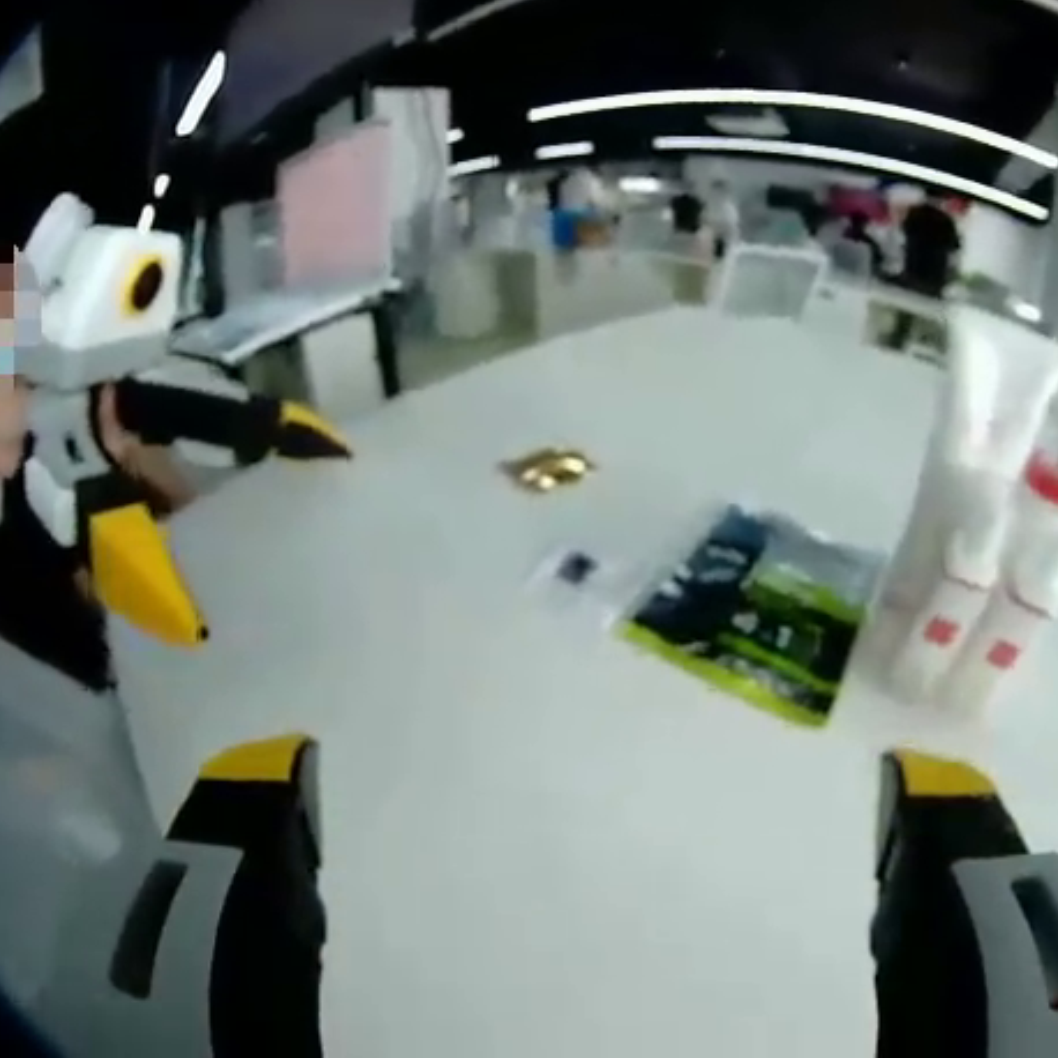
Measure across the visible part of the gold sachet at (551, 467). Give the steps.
Actual span ≈ 7.0 cm
Opposite edges: (510, 479), (588, 457)
Apparent span = √((588 - 510)² + (479 - 457)²) = 81 px
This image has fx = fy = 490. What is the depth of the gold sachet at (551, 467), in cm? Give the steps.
Depth = focal length × actual span / apparent span = 490 × 7.0 / 81 = 42.3 cm
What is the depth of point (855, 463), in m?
0.42
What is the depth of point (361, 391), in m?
1.90
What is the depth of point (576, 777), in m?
0.19
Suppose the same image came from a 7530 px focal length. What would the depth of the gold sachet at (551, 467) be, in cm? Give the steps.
Depth = focal length × actual span / apparent span = 7530 × 7.0 / 81 = 650.7 cm
